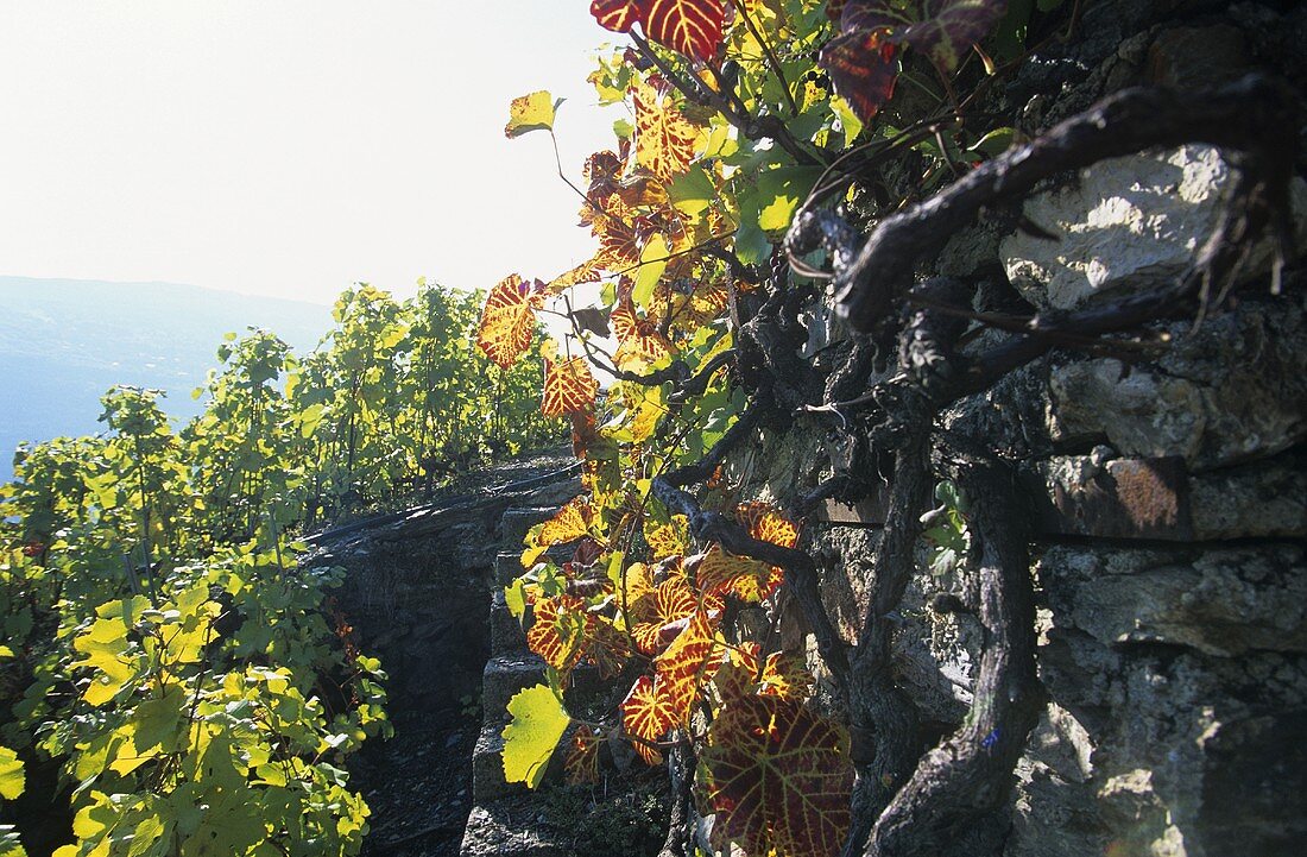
The autumn leaf seen at (x=688, y=665) — how long is it? Report lengths in millimeters. Digits only. 121
How far off is the green leaf seen at (x=532, y=735) from the autumn leaf seen at (x=688, y=665)? Report lengths in millimeters. Digits only. 272
Between the orange and red leaf seen at (x=509, y=320) and the autumn leaf seen at (x=688, y=665), what's closest to the camera? autumn leaf
